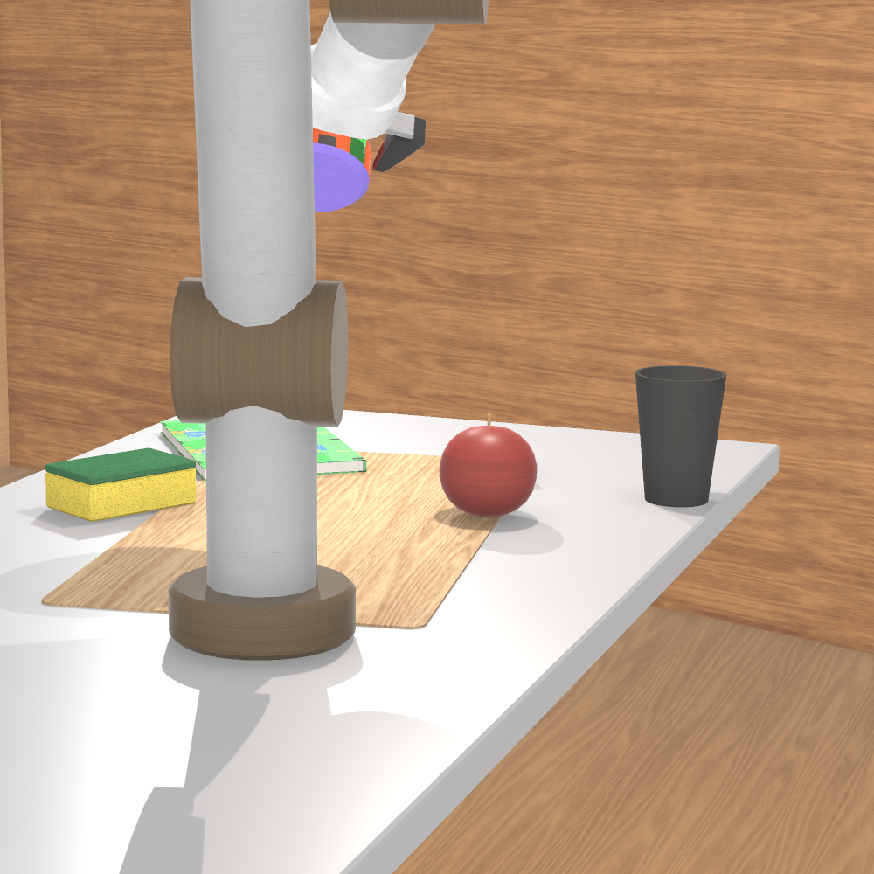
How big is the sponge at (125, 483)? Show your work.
True size ~ 11.9 cm
Opposite edges: (47, 496), (195, 472)
Size in the image = sqrt((195 - 47)**2 + (496 - 472)**2) = 150 px
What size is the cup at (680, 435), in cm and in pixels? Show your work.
True size ~ 12.2 cm
Opposite edges: (680, 365), (680, 506)
Size in the image = 506 - 365 = 141 px
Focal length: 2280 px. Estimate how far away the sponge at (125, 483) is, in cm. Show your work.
Depth = focal length * true size / size in the image = 2280 * 11.9 / 150 = 180.9 cm
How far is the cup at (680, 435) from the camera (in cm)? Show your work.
Depth = focal length * true size / size in the image = 2280 * 12.2 / 141 = 197.3 cm
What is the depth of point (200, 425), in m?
2.10
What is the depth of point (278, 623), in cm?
142.2
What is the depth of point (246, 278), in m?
1.39
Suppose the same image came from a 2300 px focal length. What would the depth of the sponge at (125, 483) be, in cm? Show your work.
Depth = focal length * true size / size in the image = 2300 * 11.9 / 150 = 182.5 cm
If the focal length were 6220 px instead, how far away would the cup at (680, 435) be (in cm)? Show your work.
Depth = focal length * true size / size in the image = 6220 * 12.2 / 141 = 538.2 cm
